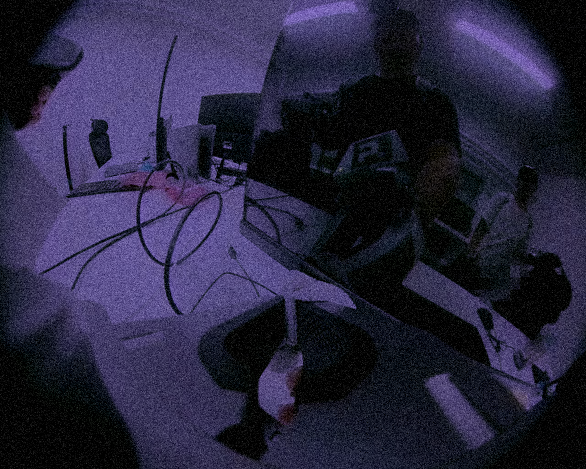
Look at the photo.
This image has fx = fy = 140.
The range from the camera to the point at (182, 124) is 158.1 cm.
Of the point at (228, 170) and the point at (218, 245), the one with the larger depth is the point at (228, 170).
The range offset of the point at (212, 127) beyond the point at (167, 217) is 15.6 cm.
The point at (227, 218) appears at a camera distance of 34.0 cm.
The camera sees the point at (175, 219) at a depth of 28.4 cm.
